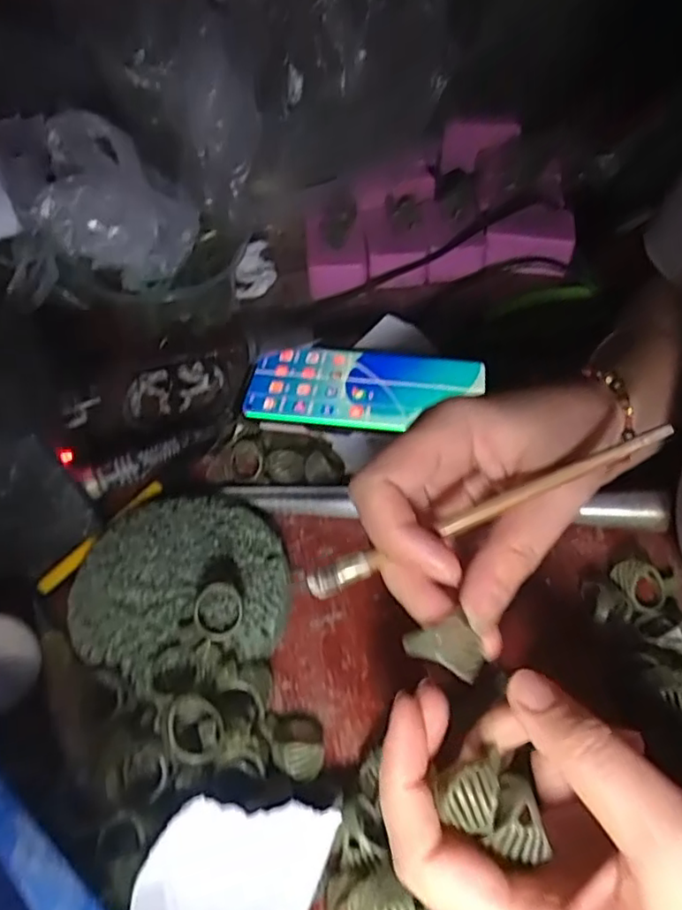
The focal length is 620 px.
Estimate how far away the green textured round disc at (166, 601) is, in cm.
30.9
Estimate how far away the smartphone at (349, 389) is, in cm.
40.3
